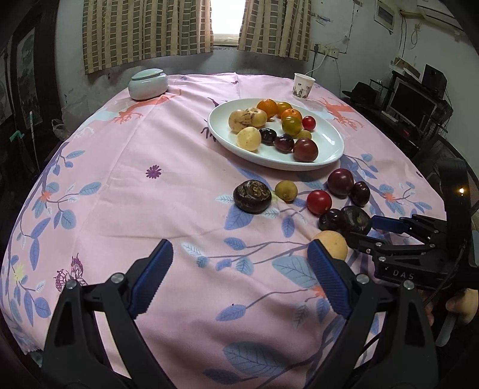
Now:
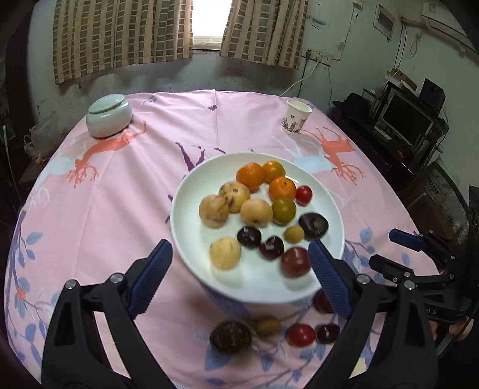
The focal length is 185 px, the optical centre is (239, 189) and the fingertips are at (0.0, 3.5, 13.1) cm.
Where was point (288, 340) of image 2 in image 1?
[306, 206]
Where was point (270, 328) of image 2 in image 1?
[289, 190]
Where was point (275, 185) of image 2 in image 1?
[285, 113]
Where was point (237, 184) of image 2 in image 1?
[257, 109]
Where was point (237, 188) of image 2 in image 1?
[257, 110]
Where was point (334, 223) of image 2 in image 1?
[336, 141]
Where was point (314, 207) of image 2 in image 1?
[318, 132]
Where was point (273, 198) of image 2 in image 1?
[283, 120]
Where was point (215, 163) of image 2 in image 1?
[240, 101]
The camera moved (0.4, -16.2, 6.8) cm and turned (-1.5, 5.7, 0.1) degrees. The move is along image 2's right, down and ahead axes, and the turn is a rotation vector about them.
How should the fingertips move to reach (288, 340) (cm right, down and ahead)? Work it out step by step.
Same point in image 1: (306, 206)
Lens distortion: too large to triangulate
Estimated depth ≈ 15.6 cm
Right of the camera ≈ 5.7 cm
Down from the camera ≈ 17.6 cm
Offset = (right, down, depth) - fingertips = (5.7, 17.6, 15.6) - (0.0, 3.5, 13.1) = (5.7, 14.1, 2.5) cm
Is that point where the fingertips would close? no
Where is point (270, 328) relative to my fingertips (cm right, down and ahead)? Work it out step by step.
Same point in image 1: (289, 190)
Lens distortion: too large to triangulate
Estimated depth ≈ 15.7 cm
Right of the camera ≈ 3.4 cm
Down from the camera ≈ 15.1 cm
Offset = (right, down, depth) - fingertips = (3.4, 15.1, 15.7) - (0.0, 3.5, 13.1) = (3.4, 11.6, 2.6) cm
Is that point where the fingertips would close? no
